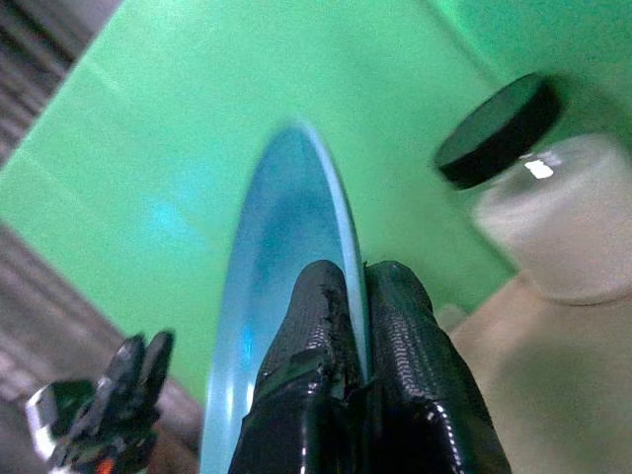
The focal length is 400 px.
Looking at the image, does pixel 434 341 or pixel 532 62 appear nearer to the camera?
pixel 434 341

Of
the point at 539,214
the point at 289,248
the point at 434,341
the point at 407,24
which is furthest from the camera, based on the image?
the point at 407,24

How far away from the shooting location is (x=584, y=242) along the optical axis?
0.958 feet

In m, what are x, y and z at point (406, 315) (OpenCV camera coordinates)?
(0.016, 0.014, 0.069)

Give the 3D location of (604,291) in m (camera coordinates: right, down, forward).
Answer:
(0.221, 0.045, 0.304)

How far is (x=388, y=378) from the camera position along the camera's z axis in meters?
0.062

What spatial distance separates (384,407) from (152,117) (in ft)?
1.357

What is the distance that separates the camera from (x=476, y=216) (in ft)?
1.133

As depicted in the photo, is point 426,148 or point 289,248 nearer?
point 289,248

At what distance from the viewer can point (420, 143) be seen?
39.2cm

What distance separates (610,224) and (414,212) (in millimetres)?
164

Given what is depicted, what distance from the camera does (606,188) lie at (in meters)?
0.281

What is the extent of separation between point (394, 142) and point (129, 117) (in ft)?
0.883

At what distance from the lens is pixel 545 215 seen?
29.1 centimetres

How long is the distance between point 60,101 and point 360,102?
30.5 centimetres

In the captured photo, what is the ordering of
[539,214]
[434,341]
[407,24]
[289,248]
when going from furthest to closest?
[407,24] > [539,214] > [289,248] > [434,341]

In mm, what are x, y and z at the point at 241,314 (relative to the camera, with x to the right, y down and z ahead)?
(-45, 49, 243)

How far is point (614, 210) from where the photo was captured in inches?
11.13

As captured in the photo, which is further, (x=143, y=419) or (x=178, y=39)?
(x=178, y=39)

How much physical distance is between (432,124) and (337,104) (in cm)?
9.4

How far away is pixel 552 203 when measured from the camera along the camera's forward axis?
11.28 inches

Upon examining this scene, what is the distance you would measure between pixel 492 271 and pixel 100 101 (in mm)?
435

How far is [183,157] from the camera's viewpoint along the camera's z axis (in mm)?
412
